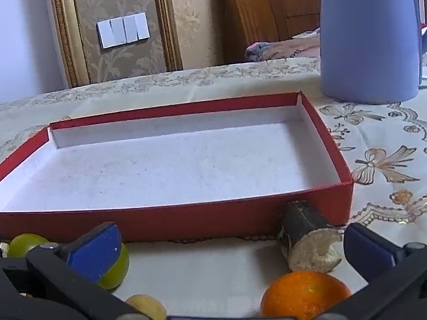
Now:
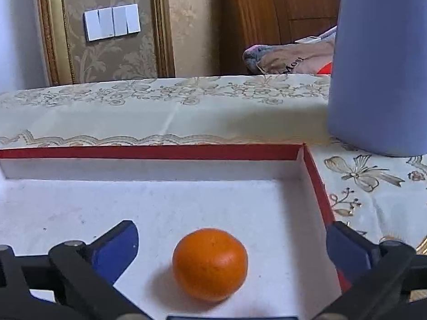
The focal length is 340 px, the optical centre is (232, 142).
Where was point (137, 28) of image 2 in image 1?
[147, 34]
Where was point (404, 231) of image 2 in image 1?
[384, 144]
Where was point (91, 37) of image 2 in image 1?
[105, 45]
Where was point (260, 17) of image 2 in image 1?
[258, 17]
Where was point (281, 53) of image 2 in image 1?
[280, 48]
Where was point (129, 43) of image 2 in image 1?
[140, 49]
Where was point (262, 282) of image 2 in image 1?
[278, 178]
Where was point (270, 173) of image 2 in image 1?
[276, 117]
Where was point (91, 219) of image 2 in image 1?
[142, 160]
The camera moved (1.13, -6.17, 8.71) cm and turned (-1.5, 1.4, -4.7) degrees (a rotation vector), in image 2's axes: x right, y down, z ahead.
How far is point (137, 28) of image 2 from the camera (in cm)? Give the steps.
In image 1: (147, 34)
Lens distortion: too large to triangulate
Depth ≈ 100.0 cm
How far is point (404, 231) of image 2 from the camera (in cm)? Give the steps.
In image 1: (384, 144)
Lens distortion: too large to triangulate
Depth ≈ 22.9 cm
